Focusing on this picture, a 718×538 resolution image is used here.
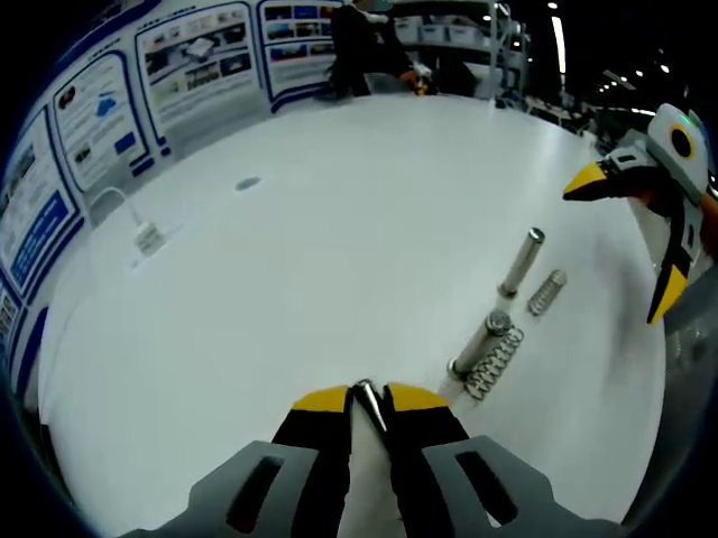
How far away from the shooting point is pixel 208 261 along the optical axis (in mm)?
204

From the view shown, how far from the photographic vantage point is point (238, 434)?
0.343 ft

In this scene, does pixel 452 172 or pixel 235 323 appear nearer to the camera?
pixel 235 323

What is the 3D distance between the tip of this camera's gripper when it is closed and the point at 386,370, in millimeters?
19

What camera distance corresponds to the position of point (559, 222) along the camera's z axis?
0.213 metres

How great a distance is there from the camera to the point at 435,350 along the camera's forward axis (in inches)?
5.35

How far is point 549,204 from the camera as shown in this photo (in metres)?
0.238

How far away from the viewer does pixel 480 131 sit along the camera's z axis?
0.457 meters

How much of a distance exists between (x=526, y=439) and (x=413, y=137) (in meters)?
0.480

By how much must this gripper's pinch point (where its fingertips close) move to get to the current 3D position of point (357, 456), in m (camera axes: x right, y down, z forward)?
(-0.006, 0.037, -0.017)

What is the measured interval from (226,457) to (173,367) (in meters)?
0.084

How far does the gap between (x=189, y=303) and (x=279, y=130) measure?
1.845 ft

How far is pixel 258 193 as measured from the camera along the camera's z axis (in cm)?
28.5

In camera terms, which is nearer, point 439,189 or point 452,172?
point 439,189

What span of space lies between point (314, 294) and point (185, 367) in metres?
0.118

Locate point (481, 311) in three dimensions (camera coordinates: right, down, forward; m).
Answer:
(0.083, 0.026, 0.150)

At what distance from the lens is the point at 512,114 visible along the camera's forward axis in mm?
763

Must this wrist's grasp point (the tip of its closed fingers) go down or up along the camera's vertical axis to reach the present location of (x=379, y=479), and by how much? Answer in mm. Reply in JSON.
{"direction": "down", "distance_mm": 47}

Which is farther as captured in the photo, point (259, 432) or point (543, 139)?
point (543, 139)

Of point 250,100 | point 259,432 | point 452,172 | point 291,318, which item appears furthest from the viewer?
point 250,100

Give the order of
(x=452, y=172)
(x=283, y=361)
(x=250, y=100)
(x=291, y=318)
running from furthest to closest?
(x=250, y=100)
(x=452, y=172)
(x=291, y=318)
(x=283, y=361)

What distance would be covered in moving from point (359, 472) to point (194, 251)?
0.849ft

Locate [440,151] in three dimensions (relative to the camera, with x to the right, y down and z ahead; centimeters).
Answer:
(12.9, -20.4, 34.4)

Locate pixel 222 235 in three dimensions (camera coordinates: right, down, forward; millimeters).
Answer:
(-155, -43, 230)

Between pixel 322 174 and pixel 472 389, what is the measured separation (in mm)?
300

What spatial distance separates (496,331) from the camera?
0.081 metres

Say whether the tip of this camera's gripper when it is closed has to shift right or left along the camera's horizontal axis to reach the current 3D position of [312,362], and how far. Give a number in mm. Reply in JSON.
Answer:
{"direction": "left", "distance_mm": 34}
